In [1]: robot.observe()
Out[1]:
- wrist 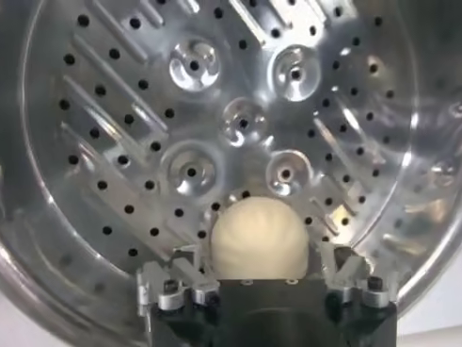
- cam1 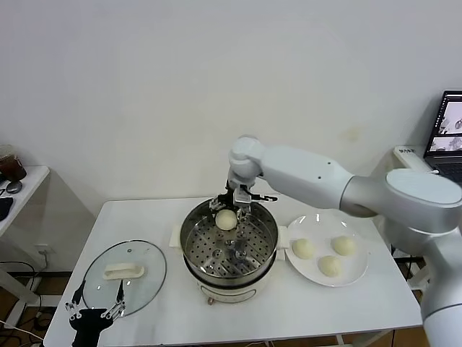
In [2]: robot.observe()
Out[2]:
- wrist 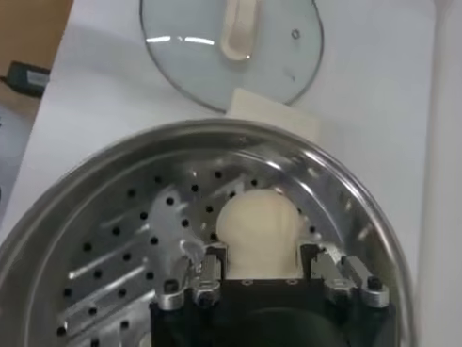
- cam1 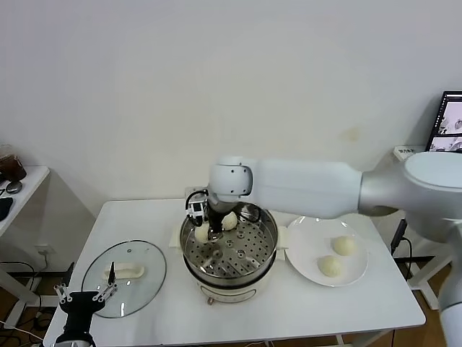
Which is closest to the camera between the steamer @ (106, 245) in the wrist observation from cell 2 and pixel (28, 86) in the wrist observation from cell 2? steamer @ (106, 245) in the wrist observation from cell 2
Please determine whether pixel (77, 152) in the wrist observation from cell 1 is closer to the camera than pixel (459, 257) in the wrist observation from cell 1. Yep.
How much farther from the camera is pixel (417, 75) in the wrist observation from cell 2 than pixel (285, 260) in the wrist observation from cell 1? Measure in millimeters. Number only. 317
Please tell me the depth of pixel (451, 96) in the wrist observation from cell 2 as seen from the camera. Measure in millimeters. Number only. 523
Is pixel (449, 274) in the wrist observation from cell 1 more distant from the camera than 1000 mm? Nope.
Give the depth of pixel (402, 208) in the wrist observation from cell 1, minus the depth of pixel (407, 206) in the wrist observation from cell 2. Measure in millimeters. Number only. -247
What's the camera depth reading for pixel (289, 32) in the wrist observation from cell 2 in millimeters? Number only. 487
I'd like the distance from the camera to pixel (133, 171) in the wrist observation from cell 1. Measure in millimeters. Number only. 220
